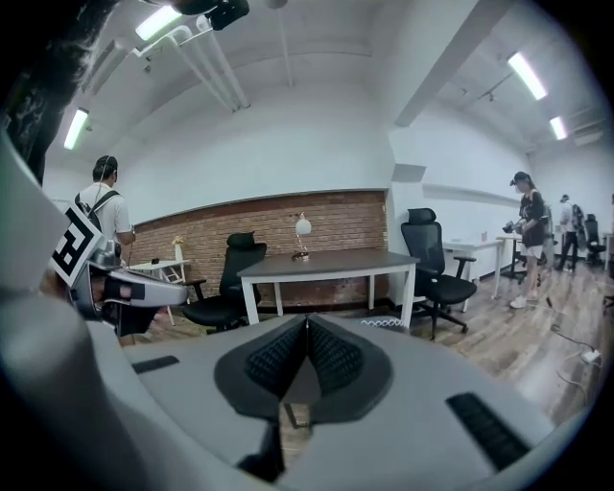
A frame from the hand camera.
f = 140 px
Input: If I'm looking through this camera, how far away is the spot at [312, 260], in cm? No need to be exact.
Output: 114 centimetres or so.
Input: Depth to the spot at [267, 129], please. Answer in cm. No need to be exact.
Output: Estimated at 142 centimetres.
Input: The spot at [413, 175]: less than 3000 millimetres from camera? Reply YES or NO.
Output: YES
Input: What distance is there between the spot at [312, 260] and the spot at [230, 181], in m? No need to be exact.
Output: About 1.30 metres.
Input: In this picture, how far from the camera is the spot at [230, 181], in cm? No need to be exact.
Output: The depth is 148 centimetres.
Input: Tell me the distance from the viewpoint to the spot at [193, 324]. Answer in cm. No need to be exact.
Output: Somewhere near 135 centimetres.
